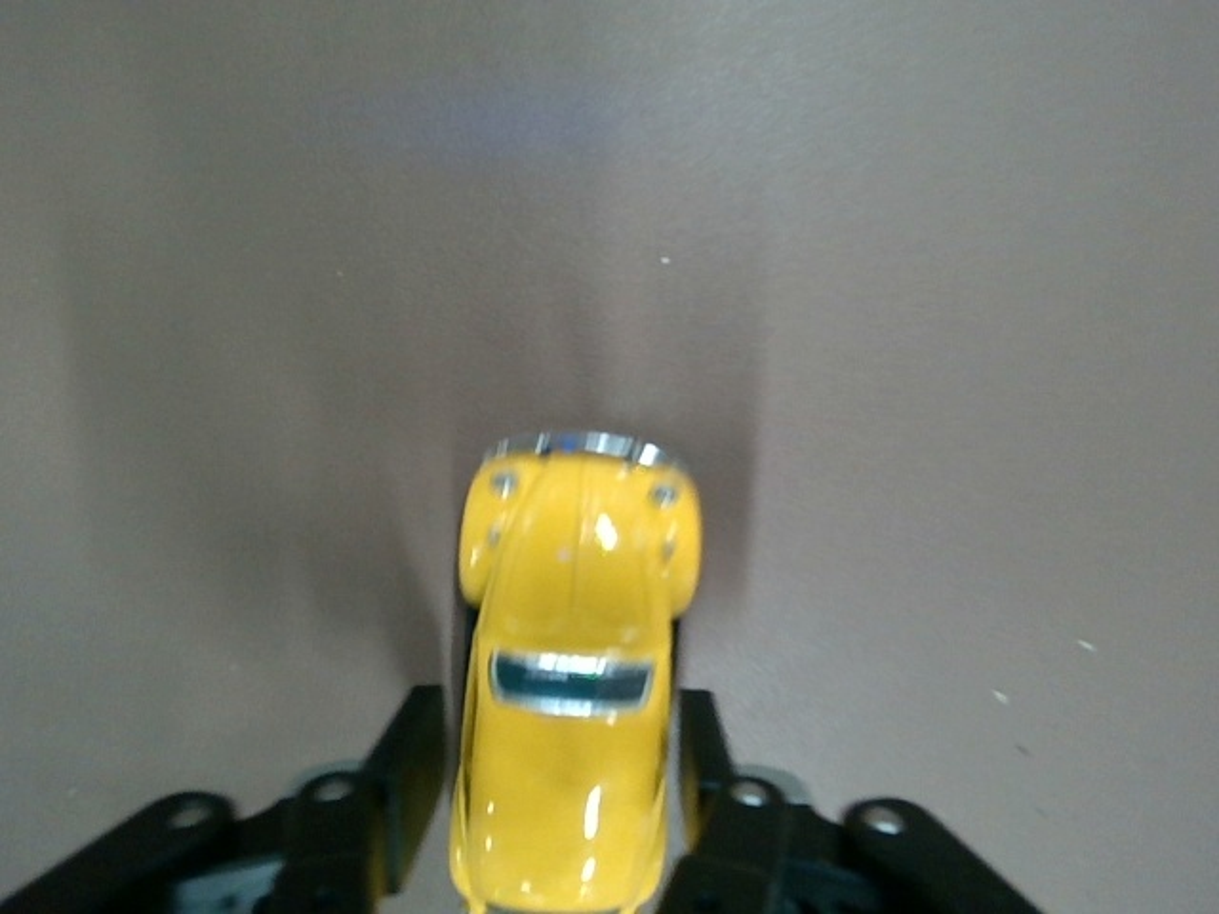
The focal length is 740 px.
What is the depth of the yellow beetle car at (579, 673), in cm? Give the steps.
Actual size ≈ 3.9 cm
Edges: (467, 670), (670, 677)
Size in the image = sqrt((670 - 467)^2 + (677 - 670)^2) = 203 px
Depth = focal length * actual size / size in the image = 740 * 3.9 / 203 = 14.2 cm
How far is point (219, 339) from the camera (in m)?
0.145
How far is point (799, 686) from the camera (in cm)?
16.7
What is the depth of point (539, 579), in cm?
13.8
